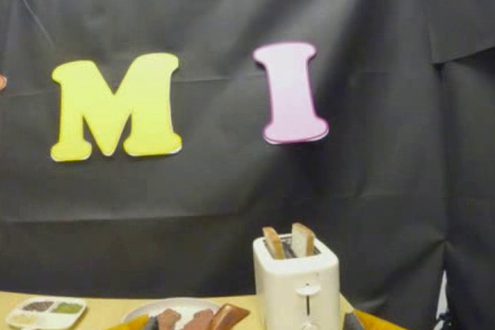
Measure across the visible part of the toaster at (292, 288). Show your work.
Physical span ≈ 13.3 cm
Endpoints: (257, 292), (338, 285)
Apparent span = √((338 − 257)² + (292 − 285)²) = 81 px
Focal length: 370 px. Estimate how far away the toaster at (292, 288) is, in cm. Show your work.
Depth = focal length × physical span / apparent span = 370 × 13.3 / 81 = 60.8 cm
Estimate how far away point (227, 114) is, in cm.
97.8
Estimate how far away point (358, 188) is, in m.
0.982
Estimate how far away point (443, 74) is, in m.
0.937
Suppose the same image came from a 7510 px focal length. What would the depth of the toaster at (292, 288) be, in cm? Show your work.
Depth = focal length × physical span / apparent span = 7510 × 13.3 / 81 = 1233.1 cm
